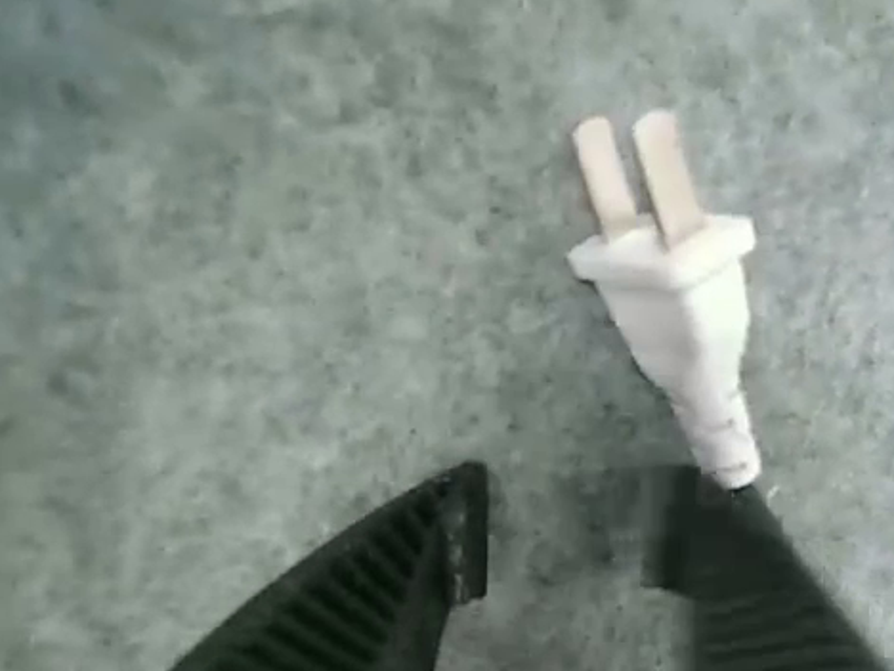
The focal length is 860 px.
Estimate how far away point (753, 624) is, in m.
0.094
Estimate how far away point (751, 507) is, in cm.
12.0
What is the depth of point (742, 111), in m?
0.123
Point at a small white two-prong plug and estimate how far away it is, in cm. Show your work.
Pixel: (681, 303)
Edges: (621, 331), (753, 246)
Span in the image = √((753 − 621)² + (331 − 246)²) = 157 px
Physical span ≈ 2.1 cm
Depth = focal length × physical span / span in the image = 860 × 2.1 / 157 = 11.5 cm
